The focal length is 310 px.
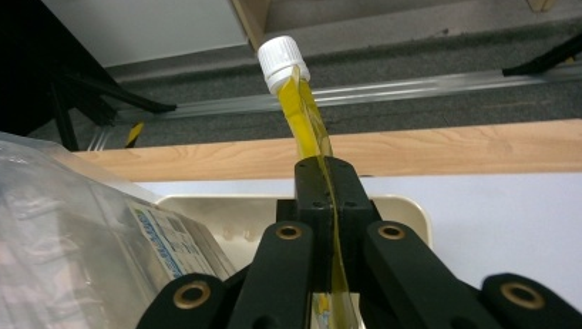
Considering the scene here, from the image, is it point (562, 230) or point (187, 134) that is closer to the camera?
point (562, 230)

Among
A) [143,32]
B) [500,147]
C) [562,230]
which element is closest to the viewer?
[562,230]

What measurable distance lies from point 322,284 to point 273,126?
3.886ft

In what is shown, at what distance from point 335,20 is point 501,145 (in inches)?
49.75

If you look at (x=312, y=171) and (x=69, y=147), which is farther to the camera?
(x=69, y=147)

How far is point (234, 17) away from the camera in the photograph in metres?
1.295

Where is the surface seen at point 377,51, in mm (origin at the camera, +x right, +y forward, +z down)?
(357, 1259, -462)

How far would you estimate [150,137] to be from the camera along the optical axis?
4.601ft

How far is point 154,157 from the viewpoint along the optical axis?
0.460m

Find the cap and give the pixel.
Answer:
(281,59)

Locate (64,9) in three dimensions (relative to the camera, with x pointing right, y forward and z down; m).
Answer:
(-0.955, 1.301, -0.656)

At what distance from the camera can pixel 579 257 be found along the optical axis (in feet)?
0.826

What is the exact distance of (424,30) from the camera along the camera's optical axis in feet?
4.100

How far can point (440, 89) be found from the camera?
109.0 centimetres

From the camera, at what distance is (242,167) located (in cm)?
40.9

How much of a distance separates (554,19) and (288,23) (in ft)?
3.500

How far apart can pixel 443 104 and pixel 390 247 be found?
1156mm

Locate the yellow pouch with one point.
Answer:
(309, 120)

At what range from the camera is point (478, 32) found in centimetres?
117.2
